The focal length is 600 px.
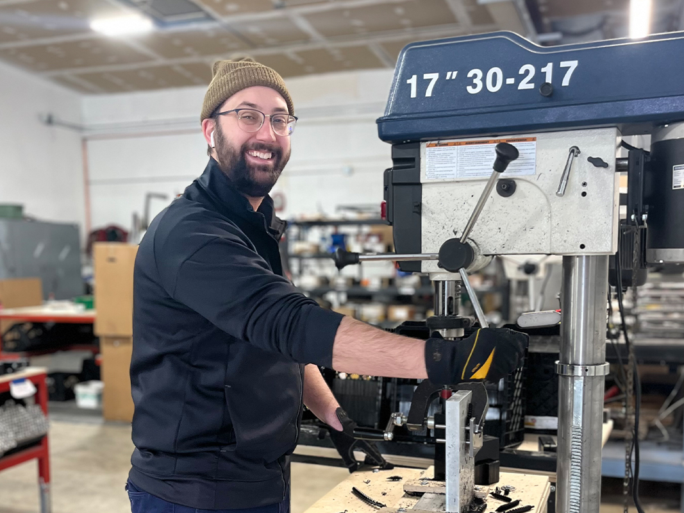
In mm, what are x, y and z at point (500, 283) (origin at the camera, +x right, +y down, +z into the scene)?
(1349, 226, 5080)

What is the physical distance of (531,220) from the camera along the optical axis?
1012 millimetres

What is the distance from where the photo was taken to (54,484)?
3376 millimetres

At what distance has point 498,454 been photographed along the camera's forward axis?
1.36m

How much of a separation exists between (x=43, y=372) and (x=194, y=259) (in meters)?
2.22

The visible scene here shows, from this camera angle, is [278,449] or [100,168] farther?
[100,168]

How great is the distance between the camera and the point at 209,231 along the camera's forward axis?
1.05 m

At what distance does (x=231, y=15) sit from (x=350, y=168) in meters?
2.44

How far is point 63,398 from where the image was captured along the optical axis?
5.18m

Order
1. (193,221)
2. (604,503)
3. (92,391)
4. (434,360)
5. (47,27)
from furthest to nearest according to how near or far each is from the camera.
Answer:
(47,27), (92,391), (604,503), (193,221), (434,360)

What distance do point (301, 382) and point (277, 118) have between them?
1.92 ft

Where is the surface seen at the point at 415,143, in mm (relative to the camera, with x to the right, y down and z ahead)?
(134, -207, 1097)

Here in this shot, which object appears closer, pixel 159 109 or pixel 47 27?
pixel 47 27

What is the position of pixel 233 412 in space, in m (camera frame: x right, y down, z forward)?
(-0.20, 0.28, 1.08)

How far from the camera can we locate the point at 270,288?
956mm

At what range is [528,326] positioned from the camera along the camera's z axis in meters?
1.11

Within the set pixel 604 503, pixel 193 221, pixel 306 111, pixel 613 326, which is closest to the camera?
pixel 193 221

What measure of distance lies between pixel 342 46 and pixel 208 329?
561 centimetres

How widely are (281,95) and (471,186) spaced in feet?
1.82

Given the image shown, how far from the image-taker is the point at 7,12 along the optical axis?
5396 millimetres

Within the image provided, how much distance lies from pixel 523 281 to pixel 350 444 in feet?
10.7

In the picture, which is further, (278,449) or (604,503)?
(604,503)

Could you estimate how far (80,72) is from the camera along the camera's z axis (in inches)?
287
